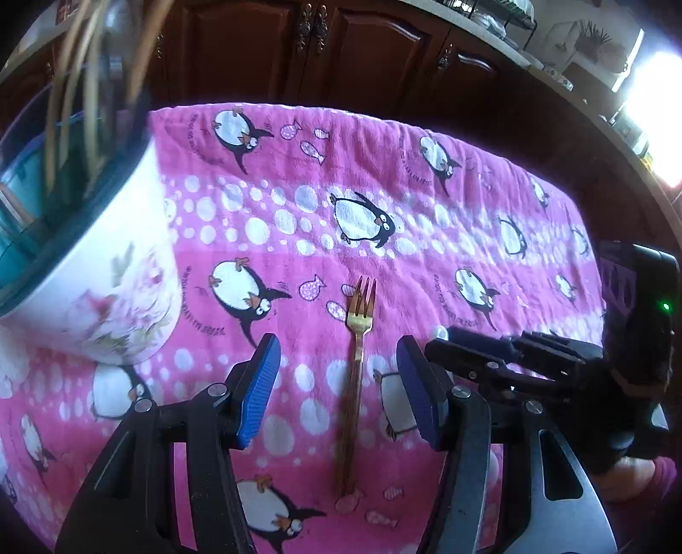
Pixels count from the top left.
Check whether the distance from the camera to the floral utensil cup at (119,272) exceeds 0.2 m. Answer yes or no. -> no
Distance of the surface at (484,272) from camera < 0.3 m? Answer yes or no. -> yes
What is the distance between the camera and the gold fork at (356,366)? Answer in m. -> 0.157 m
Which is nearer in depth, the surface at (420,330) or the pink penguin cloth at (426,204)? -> the surface at (420,330)
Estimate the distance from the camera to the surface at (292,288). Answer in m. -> 0.173 m
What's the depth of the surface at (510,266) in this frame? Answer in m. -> 0.243 m
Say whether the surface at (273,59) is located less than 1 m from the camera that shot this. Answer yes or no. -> yes
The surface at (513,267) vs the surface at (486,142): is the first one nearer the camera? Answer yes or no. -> yes
